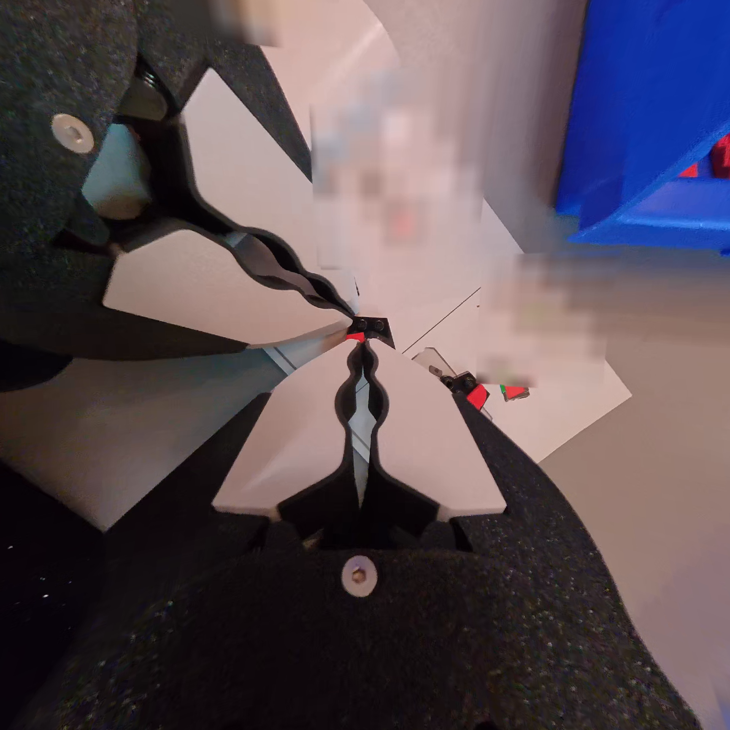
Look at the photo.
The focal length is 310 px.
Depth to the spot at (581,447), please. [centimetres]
16.5
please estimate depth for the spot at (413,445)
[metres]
0.078
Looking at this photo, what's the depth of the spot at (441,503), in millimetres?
64
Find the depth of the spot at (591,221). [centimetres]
11.3
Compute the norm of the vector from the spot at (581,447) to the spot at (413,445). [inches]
5.4
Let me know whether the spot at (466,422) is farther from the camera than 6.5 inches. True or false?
False
